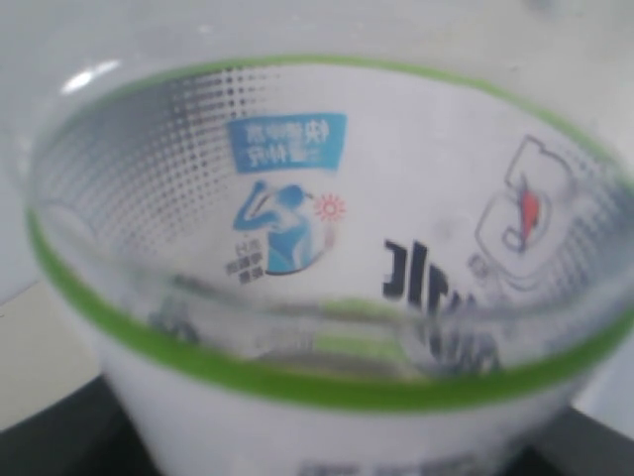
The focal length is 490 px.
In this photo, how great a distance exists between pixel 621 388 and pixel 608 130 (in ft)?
0.719

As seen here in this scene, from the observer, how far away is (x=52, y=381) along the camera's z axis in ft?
0.780

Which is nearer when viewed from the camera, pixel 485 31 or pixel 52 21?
pixel 52 21

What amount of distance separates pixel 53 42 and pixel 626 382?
0.334 m

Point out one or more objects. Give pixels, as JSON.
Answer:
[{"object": "label", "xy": [327, 227]}]

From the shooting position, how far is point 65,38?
0.299 meters

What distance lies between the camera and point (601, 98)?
37.6 cm

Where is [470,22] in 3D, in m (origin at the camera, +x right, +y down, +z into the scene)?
(0.177, -0.221, 0.562)

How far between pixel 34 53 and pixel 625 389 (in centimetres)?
33.4

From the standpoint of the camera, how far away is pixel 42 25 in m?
0.285

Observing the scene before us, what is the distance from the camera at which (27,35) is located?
0.922 ft

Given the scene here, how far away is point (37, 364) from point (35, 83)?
0.163 meters

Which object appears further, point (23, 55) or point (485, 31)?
point (485, 31)

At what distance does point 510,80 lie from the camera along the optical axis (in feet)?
1.448

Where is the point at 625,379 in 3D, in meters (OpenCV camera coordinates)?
(0.111, 0.059, 0.177)

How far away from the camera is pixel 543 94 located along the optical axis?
0.403 metres

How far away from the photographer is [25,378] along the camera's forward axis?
244mm
